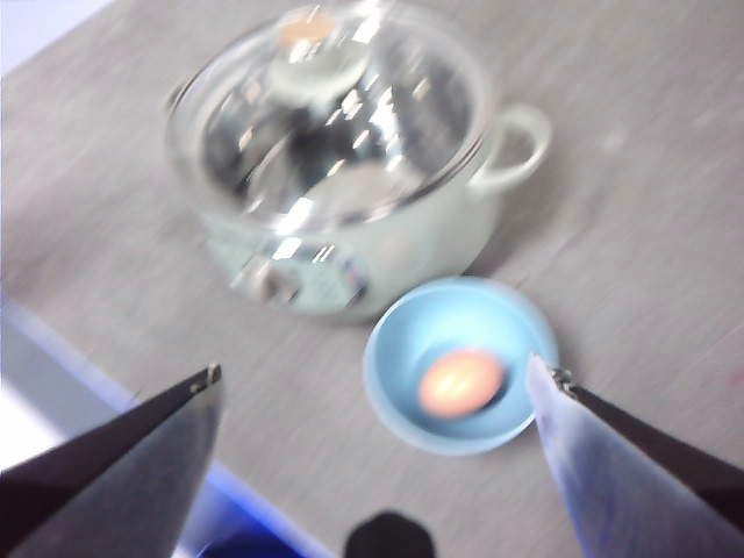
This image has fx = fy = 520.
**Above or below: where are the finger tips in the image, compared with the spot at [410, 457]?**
above

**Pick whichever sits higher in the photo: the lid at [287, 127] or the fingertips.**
the lid at [287, 127]

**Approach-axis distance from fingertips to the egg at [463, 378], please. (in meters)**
0.186 meters

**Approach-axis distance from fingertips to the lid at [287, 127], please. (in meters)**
0.345 meters

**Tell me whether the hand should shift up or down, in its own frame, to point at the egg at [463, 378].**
down

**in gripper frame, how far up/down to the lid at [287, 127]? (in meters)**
0.030 meters up

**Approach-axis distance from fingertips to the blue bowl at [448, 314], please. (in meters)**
0.238 meters

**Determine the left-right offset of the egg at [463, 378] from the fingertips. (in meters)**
0.055 meters to the right

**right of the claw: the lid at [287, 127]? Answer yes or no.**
no

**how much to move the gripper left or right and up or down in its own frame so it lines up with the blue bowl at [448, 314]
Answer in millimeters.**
50 millimeters to the right and 94 millimeters down

